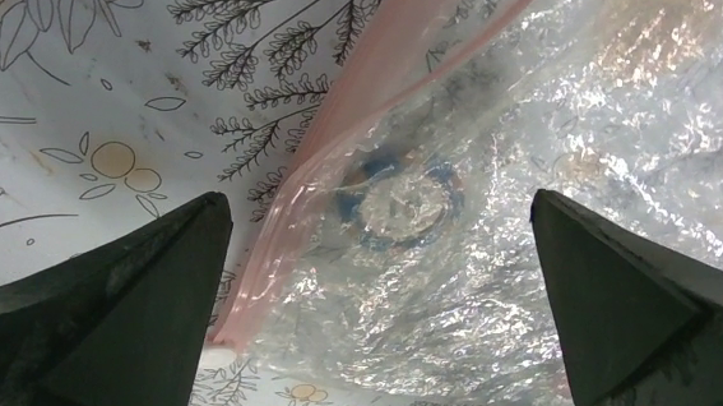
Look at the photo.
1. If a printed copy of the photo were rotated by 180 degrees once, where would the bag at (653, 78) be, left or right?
Left
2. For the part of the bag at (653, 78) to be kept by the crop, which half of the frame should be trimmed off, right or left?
Left
